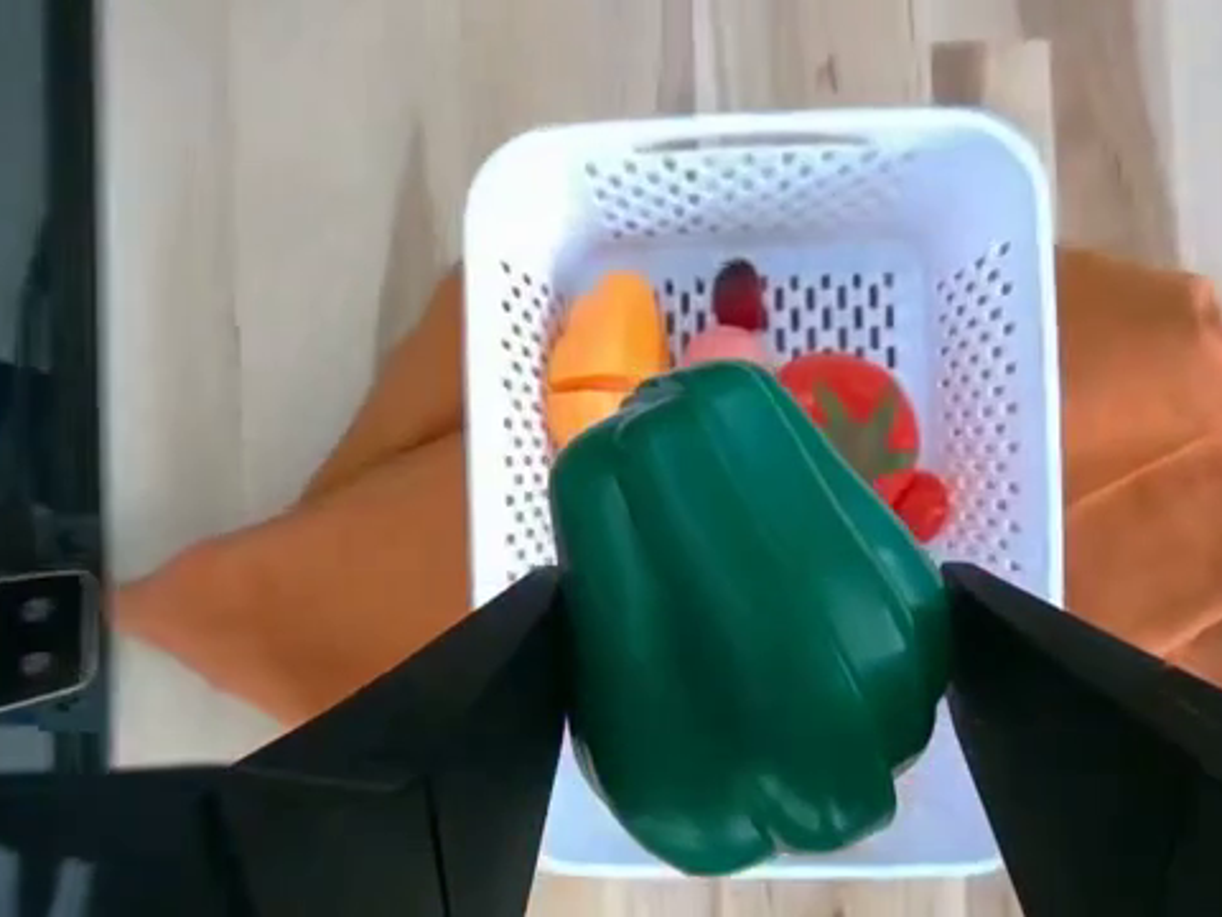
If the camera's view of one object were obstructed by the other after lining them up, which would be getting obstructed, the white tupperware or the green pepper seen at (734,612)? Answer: the white tupperware
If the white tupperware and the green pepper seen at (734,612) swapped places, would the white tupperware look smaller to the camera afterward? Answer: no
